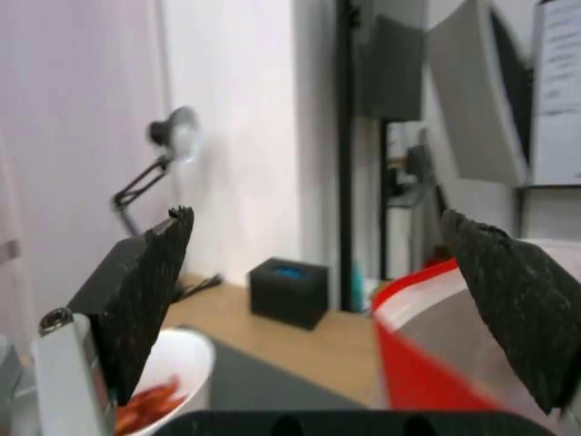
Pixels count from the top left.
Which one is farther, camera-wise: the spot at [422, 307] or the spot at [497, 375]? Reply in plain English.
Looks like the spot at [497, 375].
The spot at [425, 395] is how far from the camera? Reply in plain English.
It's roughly 0.152 m from the lens.
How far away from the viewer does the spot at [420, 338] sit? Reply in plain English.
Looks like 0.243 m.
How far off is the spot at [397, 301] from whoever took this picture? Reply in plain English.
Somewhere near 0.221 m.
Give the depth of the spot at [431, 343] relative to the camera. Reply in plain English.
I'd estimate 0.252 m.
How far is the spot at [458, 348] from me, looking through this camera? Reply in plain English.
Close to 0.269 m.
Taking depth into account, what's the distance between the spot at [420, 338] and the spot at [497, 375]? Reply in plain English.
Estimated: 0.109 m.
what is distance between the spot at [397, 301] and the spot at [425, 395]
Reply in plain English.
roughly 0.073 m
